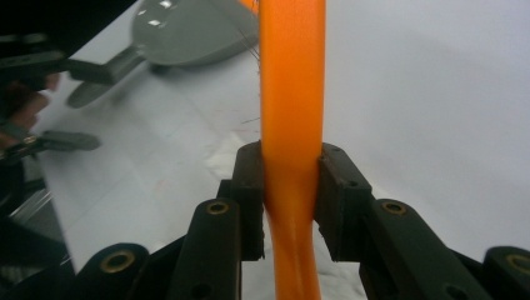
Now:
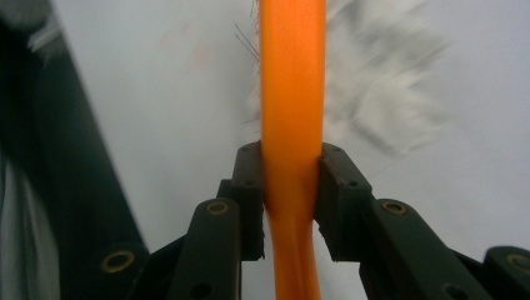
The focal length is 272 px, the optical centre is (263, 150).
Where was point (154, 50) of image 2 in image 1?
hidden
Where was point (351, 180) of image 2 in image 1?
on the gripper
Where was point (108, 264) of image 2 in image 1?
on the gripper
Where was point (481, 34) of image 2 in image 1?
[482, 237]
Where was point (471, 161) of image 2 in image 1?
out of view
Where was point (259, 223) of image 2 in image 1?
on the gripper
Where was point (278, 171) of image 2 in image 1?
moved
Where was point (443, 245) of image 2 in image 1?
on the gripper
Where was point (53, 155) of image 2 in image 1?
out of view
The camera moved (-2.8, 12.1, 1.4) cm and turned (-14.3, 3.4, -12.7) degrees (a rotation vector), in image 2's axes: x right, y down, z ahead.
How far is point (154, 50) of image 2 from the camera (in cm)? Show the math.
Match in image 1: hidden, so can't triangulate
Estimated depth ~ 23.6 cm
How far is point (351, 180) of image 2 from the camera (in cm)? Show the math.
Match in image 1: it moves with the camera, so can't triangulate
Estimated depth ~ 7.8 cm
